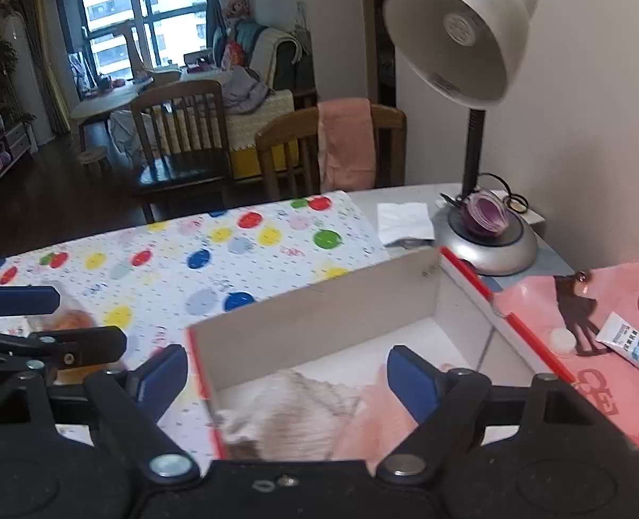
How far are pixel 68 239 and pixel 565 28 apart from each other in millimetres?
2608

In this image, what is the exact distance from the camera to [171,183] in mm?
1594

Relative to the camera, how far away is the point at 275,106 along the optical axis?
1.899 m

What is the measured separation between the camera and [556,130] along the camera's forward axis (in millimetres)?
559

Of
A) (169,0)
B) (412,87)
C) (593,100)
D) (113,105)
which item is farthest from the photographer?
(169,0)

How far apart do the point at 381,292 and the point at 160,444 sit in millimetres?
377

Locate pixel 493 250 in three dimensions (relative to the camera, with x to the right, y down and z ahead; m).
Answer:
(0.251, -0.013, 0.534)

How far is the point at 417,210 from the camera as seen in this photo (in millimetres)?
670

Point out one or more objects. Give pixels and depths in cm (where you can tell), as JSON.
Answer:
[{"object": "pink bag", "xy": [617, 375], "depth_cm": 36.1}, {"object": "red-and-white cardboard box", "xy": [314, 312], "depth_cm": 40.1}, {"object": "white-blue tube", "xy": [638, 349]}, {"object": "desk lamp", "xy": [463, 41], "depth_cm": 32.7}]

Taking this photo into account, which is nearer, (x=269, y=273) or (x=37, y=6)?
(x=269, y=273)

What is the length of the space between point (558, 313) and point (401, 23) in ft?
1.293

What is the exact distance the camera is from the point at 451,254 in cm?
40.6

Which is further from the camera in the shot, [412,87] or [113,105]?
[113,105]

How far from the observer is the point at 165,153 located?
1866mm

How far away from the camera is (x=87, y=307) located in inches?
20.93

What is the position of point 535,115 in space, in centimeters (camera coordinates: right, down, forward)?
(38.7, -25.3, 59.6)

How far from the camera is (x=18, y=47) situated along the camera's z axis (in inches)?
121.56

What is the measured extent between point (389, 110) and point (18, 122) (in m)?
4.317
